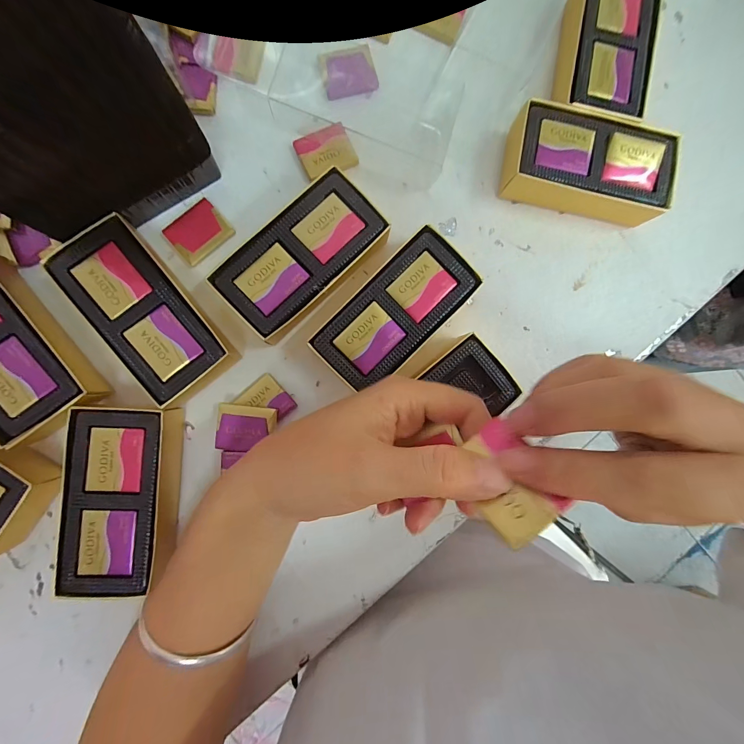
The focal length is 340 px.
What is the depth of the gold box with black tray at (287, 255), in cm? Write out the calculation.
Opposite edges: (236, 313), (363, 194)
True size ≈ 12.1 cm
Size in pixels = √((363 − 236)² + (313 − 194)²) = 174 px
Depth = focal length × true size ÷ size in pixels = 340 × 12.1 ÷ 174 = 23.6 cm
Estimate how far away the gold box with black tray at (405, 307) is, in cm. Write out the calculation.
Opposite edges: (336, 373), (457, 252)
True size ≈ 12.1 cm
Size in pixels = √((457 − 336)² + (373 − 252)²) = 171 px
Depth = focal length × true size ÷ size in pixels = 340 × 12.1 ÷ 171 = 24.1 cm
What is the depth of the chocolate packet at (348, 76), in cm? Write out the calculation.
Opposite edges: (322, 79), (374, 67)
True size ≈ 4.0 cm
Size in pixels = √((374 − 322)² + (79 − 67)²) = 53 px
Depth = focal length × true size ÷ size in pixels = 340 × 4.0 ÷ 53 = 25.7 cm
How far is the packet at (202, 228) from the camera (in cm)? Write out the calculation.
Opposite edges: (176, 250), (220, 214)
True size ≈ 4.1 cm
Size in pixels = √((220 − 176)² + (250 − 214)²) = 57 px
Depth = focal length × true size ÷ size in pixels = 340 × 4.1 ÷ 57 = 24.5 cm
